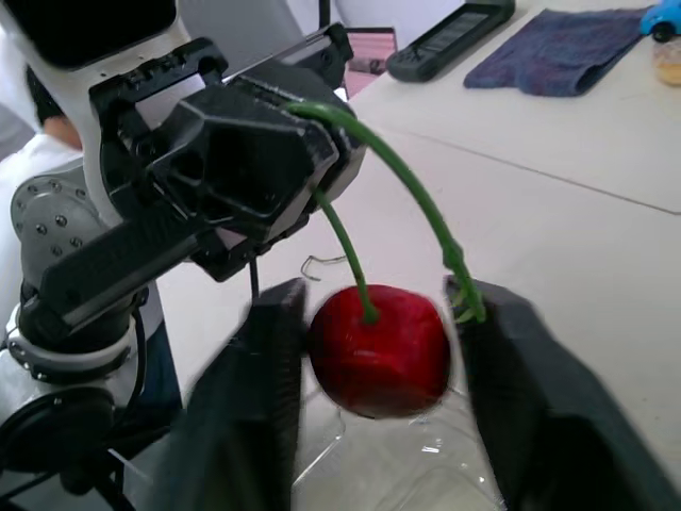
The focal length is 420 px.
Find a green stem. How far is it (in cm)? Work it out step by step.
Pixel: (369, 309)
Endpoints: (321, 191), (374, 323)
Apparent span = √((374 - 321)² + (323 - 191)²) = 142 px
Real span ≈ 3.0 cm
Distance from the camera = focal length · real span / apparent span = 420 · 3.0 / 142 = 8.9 cm
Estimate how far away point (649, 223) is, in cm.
28.6
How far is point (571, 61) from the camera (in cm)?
45.6
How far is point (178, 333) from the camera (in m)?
0.474
